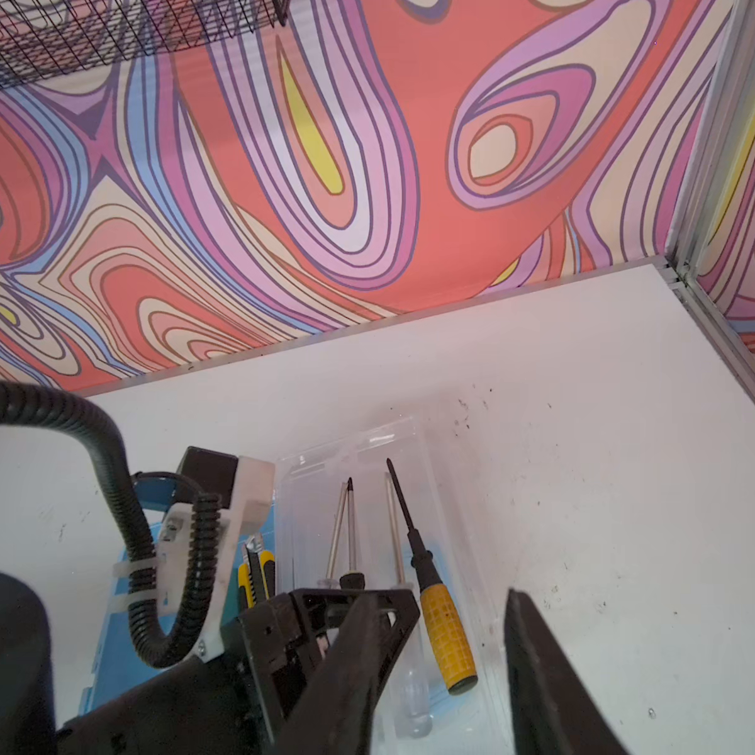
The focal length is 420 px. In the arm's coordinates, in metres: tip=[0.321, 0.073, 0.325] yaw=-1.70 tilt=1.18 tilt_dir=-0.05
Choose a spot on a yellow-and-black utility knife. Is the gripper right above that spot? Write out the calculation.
Yellow-and-black utility knife: pixel (256, 567)
Going straight down, the gripper lands at: (505, 719)
Error right in the picture ≈ -0.189 m
Error up in the picture ≈ 0.092 m
Picture right, in the arm's axes = (cos(yaw), sin(yaw)) = (cos(-1.70), sin(-1.70)) = (-0.129, -0.992)
Picture up, in the arm's axes = (-sin(yaw), cos(yaw)) = (0.992, -0.129)
Move = error right × picture right + error up × picture up = -0.189 × (-0.129, -0.992) + 0.092 × (0.992, -0.129) = (0.116, 0.176) m
New position = tip + move = (0.321, 0.073) + (0.116, 0.176) = (0.437, 0.249) m
Distance to move = √(0.116² + 0.176²) = 0.211 m
Lined up (within 0.02 m)? 0.211 ≥ 0.02, so no
